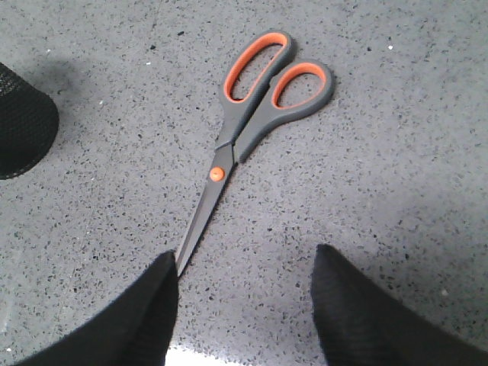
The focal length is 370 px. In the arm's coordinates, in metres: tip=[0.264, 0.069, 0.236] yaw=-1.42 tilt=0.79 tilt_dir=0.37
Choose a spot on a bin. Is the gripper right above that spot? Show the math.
Bin: at (23, 123)
Going straight down, the gripper lands at: (292, 304)
Offset right in the picture ≈ -0.194 m
Offset up in the picture ≈ 0.141 m
Picture right, in the arm's axes = (cos(yaw), sin(yaw)) = (cos(-1.42), sin(-1.42)) = (0.150, -0.989)
Picture up, in the arm's axes = (-sin(yaw), cos(yaw)) = (0.989, 0.150)
Move = offset right * picture right + offset up * picture up = -0.194 * (0.150, -0.989) + 0.141 * (0.989, 0.150) = (0.110, 0.213) m
Target = tip + move = (0.264, 0.069) + (0.110, 0.213) = (0.374, 0.282) m
Length of the move = sqrt(0.110^2 + 0.213^2) = 0.240 m
Lined up (within 0.02 m)? 0.240 >= 0.02, so no
